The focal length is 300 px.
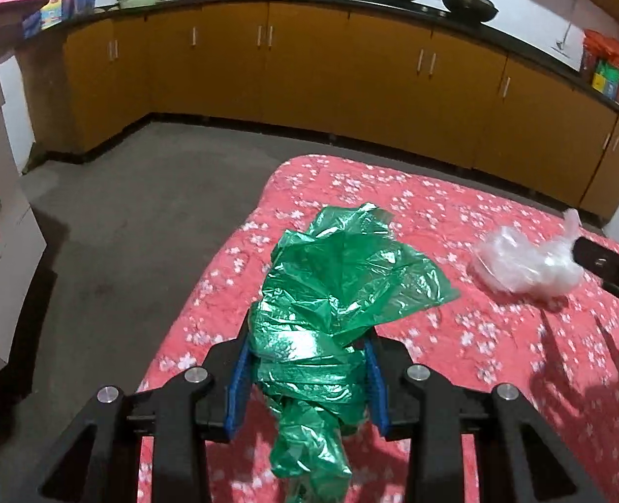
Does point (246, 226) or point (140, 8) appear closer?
point (246, 226)

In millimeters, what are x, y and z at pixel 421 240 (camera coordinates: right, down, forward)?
(90, -8, 232)

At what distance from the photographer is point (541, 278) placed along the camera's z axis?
6.82 inches

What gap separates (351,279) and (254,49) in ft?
4.932

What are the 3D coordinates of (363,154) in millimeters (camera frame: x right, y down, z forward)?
(271, -486, 1452)

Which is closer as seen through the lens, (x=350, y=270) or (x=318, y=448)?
(x=318, y=448)

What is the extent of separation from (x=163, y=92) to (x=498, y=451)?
6.267 ft

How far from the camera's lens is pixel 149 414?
0.202 feet

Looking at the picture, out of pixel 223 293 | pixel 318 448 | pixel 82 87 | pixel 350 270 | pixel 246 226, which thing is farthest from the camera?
pixel 82 87

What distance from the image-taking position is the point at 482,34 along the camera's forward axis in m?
0.914

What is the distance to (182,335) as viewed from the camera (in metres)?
0.154

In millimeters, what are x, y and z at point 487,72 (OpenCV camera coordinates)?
(814, -804, 1022)

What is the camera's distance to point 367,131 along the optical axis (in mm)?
1395

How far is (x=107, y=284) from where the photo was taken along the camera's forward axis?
0.769m

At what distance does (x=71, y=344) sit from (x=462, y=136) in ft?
5.733

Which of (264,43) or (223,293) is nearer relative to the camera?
(223,293)

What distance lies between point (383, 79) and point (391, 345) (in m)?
1.405

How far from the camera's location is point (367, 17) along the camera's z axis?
1.013 m

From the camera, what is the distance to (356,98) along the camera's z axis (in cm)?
128.9

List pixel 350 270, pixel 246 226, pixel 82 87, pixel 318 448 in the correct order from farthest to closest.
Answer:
pixel 82 87 > pixel 246 226 > pixel 350 270 > pixel 318 448

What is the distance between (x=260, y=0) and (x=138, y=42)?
726 millimetres

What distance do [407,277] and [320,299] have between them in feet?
0.103

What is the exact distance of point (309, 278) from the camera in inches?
3.99
